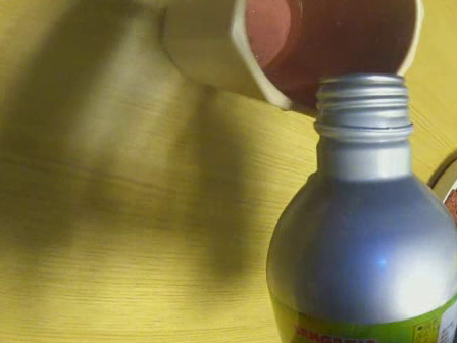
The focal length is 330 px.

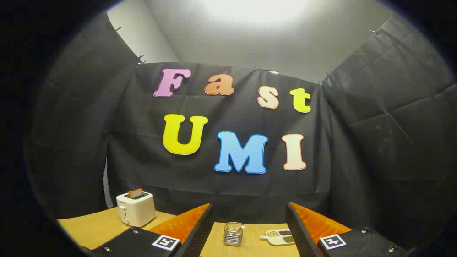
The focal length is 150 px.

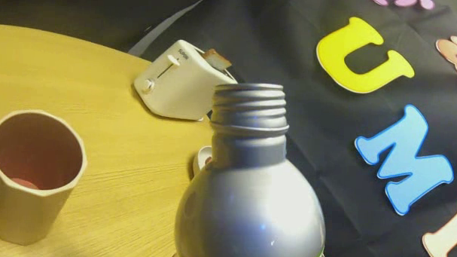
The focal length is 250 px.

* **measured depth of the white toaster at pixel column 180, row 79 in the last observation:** 0.53 m
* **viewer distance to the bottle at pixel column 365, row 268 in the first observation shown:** 0.07 m
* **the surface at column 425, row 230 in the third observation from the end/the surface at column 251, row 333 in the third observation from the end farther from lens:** the surface at column 251, row 333 in the third observation from the end
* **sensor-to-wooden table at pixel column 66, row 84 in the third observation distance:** 0.45 m
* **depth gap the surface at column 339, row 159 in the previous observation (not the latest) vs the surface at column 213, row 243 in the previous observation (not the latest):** 0.26 m
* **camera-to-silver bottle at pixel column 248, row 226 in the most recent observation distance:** 0.07 m
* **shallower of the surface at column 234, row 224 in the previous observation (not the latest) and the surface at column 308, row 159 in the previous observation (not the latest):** the surface at column 234, row 224 in the previous observation (not the latest)
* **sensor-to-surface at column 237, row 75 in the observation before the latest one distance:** 1.18 m
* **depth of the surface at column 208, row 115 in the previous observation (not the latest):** 1.04 m
